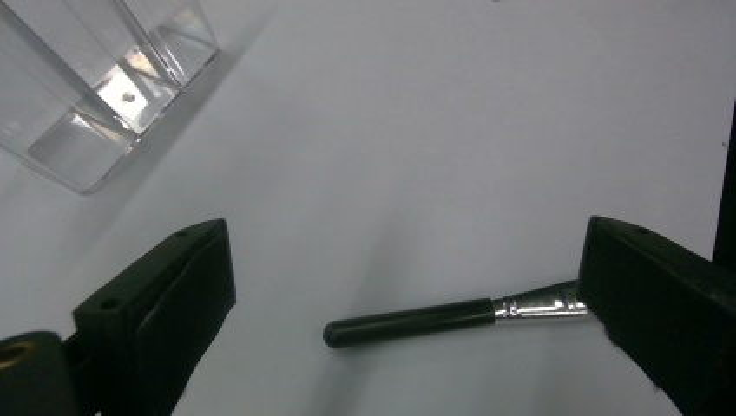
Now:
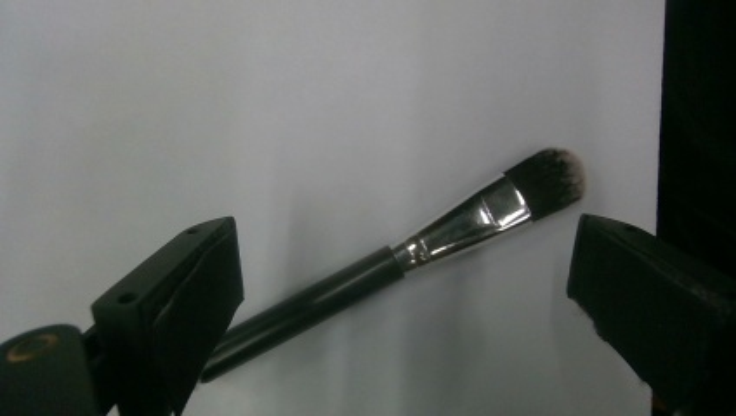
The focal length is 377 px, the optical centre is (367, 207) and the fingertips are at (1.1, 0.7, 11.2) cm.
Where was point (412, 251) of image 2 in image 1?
[506, 307]
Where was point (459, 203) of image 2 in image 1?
[545, 285]
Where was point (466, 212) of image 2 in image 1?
[549, 292]
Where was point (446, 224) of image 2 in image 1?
[534, 296]
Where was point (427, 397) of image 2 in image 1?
out of view
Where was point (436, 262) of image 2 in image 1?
[522, 321]
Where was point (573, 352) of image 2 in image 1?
out of view
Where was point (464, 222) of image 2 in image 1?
[546, 299]
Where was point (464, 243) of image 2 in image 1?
[544, 314]
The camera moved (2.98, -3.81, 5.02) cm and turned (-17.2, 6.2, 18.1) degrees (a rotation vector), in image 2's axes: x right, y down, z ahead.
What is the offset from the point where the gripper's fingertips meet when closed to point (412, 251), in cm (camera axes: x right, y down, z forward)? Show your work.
Same point in image 1: (506, 307)
Lens distortion: small
Corrected for the turn = (506, 307) rotated by (17.2, -6.2, -18.1) degrees = (465, 153)
Disparity in y = 153 - 251 = -98 px
Pixels from centre = 153 - 207 = -54 px
Depth = (focal length · move down - pixels from centre · move ahead) / disparity = (377 · (-3.81) - (-54) · 5.02) / (-98) = (-1436.37 - (-271.08)) / (-98) = -1165.29 / (-98) = 11.9 cm
Right of the camera = (x - centre x) · depth / focal length = (412 - 367) · 11.9 / 377 = 1.4 cm
Down from the camera = (y - centre y) · depth / focal length = (251 - 207) · 11.9 / 377 = 1.4 cm
From the fingertips = (right, down, depth) - fingertips = (1.4, 1.4, 11.9) - (1.1, 0.7, 11.2) = (0.3, 0.7, 0.7) cm
If I closed now, would that point be between the fingertips? yes
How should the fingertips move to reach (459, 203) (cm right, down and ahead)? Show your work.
Same point in image 1: (545, 285)
Lens distortion: small
Corrected for the turn = (545, 285) rotated by (17.2, -6.2, -18.1) degrees = (496, 121)
Disparity in y = 121 - 203 = -82 px
Pixels from centre = 121 - 207 = -86 px
Depth = (focal length · move down - pixels from centre · move ahead) / disparity = (377 · (-3.81) - (-86) · 5.02) / (-82) = (-1436.37 - (-431.72)) / (-82) = -1004.65 / (-82) = 12.3 cm
Right of the camera = (x - centre x) · depth / focal length = (459 - 367) · 12.3 / 377 = 3.0 cm
Down from the camera = (y - centre y) · depth / focal length = (203 - 207) · 12.3 / 377 = -0.1 cm
From the fingertips = (right, down, depth) - fingertips = (3.0, -0.1, 12.3) - (1.1, 0.7, 11.2) = (1.9, -0.8, 1.1) cm
If I closed now, would that point be between the fingertips? maybe
